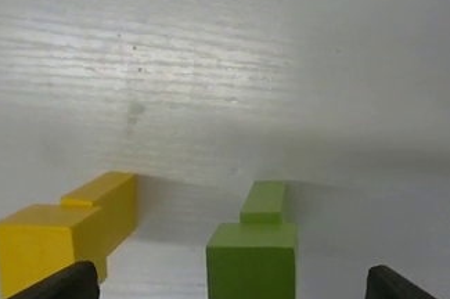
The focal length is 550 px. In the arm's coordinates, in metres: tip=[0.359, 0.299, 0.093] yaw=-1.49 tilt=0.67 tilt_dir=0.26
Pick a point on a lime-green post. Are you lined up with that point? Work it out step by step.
Lime-green post: pixel (252, 278)
Spot straight below the gripper: (230, 274)
Error right in the image ≈ 0.006 m
Error up in the image ≈ 0.000 m
Image right, in the arm's axes = (cos(yaw), sin(yaw)) = (cos(-1.49), sin(-1.49)) = (0.081, -0.997)
Image up, in the arm's axes = (-sin(yaw), cos(yaw)) = (0.997, 0.081)
Move = error right · image right + error up · image up = 0.006 · (0.081, -0.997) + 0.000 · (0.997, 0.081) = (0.000, -0.006) m
New position = tip + move = (0.359, 0.299) + (0.000, -0.006) = (0.359, 0.293) m
Length of the move = √(0.000² + (-0.006)²) = 0.006 m
Lined up (within 0.02 m)? 0.006 < 0.02, so yes
